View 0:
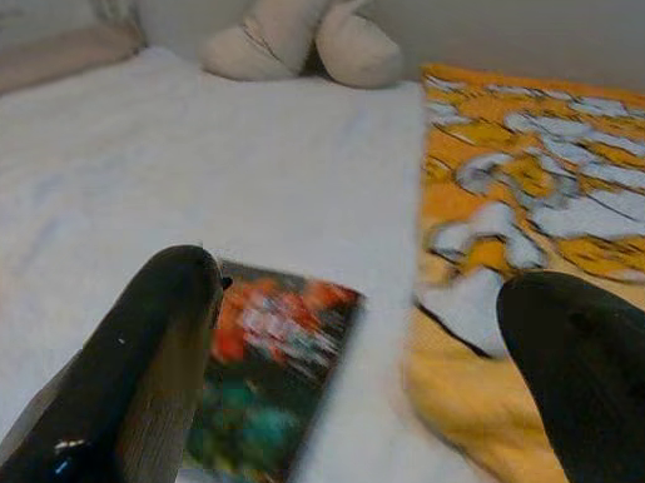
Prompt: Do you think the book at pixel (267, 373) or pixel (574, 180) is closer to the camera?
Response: the book at pixel (267, 373)

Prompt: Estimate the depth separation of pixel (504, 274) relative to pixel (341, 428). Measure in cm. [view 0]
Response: 13.6 cm

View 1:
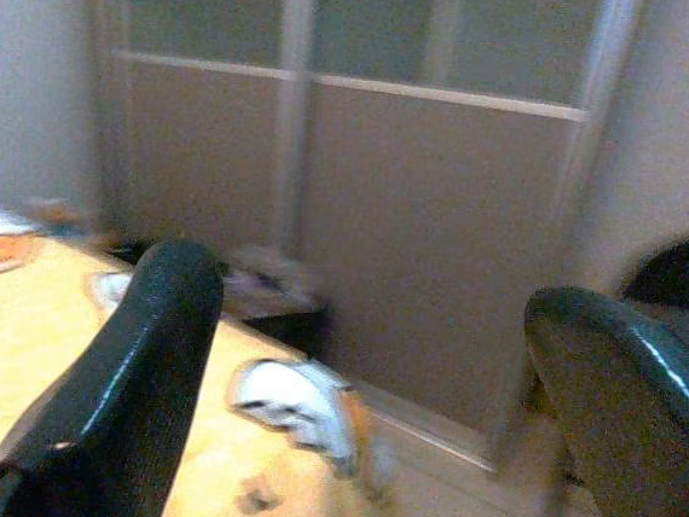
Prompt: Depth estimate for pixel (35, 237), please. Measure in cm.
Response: 54.8 cm

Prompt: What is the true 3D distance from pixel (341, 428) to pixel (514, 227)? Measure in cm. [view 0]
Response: 32.6 cm

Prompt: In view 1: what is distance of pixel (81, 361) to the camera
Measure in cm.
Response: 6.4 cm

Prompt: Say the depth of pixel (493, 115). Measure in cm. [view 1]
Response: 96.6 cm

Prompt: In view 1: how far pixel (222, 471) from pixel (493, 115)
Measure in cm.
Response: 85.6 cm

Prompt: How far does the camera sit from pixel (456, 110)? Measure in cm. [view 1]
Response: 99.4 cm

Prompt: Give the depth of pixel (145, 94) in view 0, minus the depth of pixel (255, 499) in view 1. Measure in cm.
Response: 69.2 cm

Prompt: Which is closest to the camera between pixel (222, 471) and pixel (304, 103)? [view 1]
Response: pixel (222, 471)

